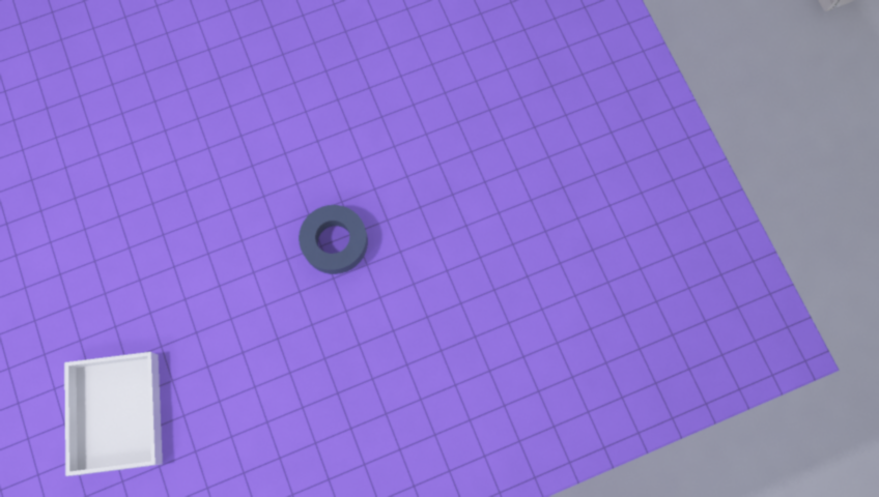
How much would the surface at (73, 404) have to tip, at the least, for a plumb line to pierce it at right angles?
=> 84°
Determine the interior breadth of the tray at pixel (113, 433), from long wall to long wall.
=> 7.1 centimeters
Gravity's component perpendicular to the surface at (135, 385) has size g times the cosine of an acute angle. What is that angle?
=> 0°
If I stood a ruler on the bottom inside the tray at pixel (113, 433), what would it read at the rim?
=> 1.6 centimeters
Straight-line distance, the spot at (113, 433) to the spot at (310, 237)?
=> 24.7 centimeters
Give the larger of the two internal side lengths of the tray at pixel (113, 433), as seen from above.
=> 9.2 centimeters
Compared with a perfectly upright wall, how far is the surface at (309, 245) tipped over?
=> 89°
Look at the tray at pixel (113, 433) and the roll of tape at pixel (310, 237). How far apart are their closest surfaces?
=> 16.0 centimeters
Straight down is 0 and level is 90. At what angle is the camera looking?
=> 15°
